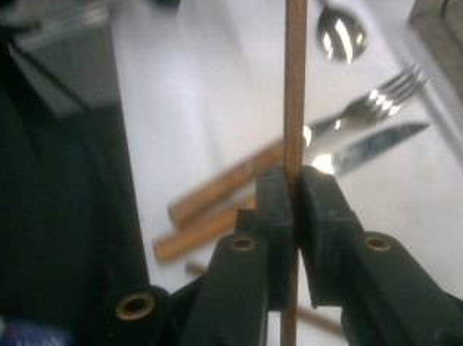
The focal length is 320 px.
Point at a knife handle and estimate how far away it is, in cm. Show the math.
Position in the image: (210, 226)
Opposite edges: (201, 219), (212, 239)
Size in pixels = sqrt((212 - 201)^2 + (239 - 219)^2) = 23 px
Physical size: about 1.5 cm
Distance = focal length * physical size / size in pixels = 320 * 1.5 / 23 = 20.9 cm
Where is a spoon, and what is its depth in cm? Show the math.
Position in the image: (341, 33)
Opposite edges: (317, 28), (363, 26)
Size in pixels = sqrt((363 - 317)^2 + (28 - 26)^2) = 46 px
Physical size: about 3.7 cm
Distance = focal length * physical size / size in pixels = 320 * 3.7 / 46 = 25.7 cm
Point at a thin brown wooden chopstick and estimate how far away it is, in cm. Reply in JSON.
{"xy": [328, 326], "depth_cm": 18.5}
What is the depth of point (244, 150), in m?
0.23
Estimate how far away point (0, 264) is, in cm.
22.4
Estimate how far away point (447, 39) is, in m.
0.22
